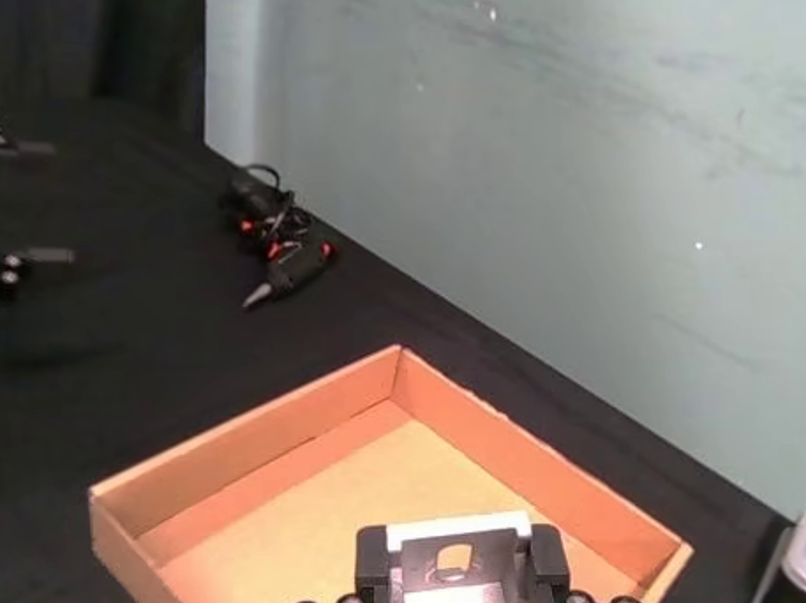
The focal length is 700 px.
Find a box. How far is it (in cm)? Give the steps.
Position in the image: (228, 529)
Endpoints: (128, 590), (570, 464)
Apparent size = √((570 − 128)² + (590 − 464)²) = 460 px
True size ≈ 22.7 cm
Distance = focal length × true size / apparent size = 700 × 22.7 / 460 = 34.5 cm
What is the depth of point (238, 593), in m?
0.312
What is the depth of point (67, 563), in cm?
30.6
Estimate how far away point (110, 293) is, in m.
0.485
